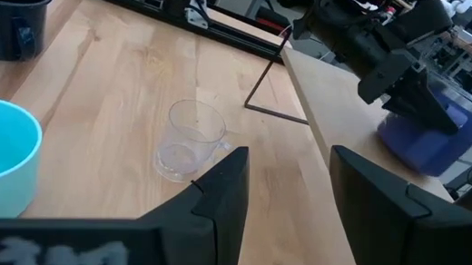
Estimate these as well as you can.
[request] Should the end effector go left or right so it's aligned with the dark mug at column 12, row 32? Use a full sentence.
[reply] To line up with the dark mug at column 12, row 32, the gripper must shift left.
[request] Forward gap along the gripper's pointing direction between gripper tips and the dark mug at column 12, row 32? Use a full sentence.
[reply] The axial distance from the jaws to the dark mug at column 12, row 32 is 0.273 metres.
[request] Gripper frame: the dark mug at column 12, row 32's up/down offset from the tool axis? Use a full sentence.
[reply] The vertical component of the dark mug at column 12, row 32's offset from the gripper axis, in the wrist image, is 0.017 metres up.
